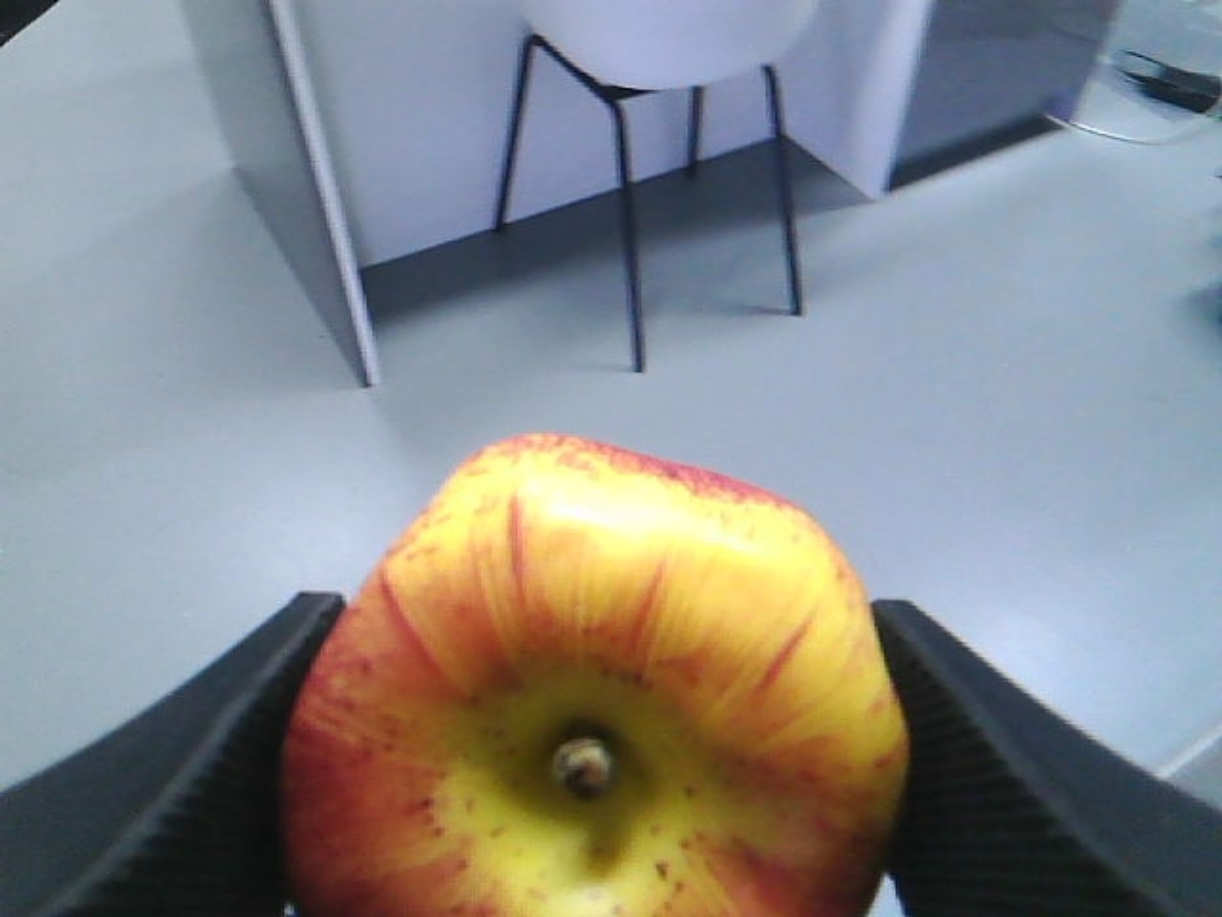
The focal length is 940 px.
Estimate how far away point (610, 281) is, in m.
1.877
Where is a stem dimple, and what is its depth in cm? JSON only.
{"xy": [583, 763], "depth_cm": 10.7}
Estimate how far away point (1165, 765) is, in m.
1.231
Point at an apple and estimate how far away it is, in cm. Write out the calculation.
Pixel: (604, 696)
Edge pixels: (308, 675), (886, 675)
Size in the image = 886 - 308 = 578 px
Actual size: about 6.4 cm
Distance from the camera = focal length * actual size / size in the image = 940 * 6.4 / 578 = 10.4 cm
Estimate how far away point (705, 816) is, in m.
0.103
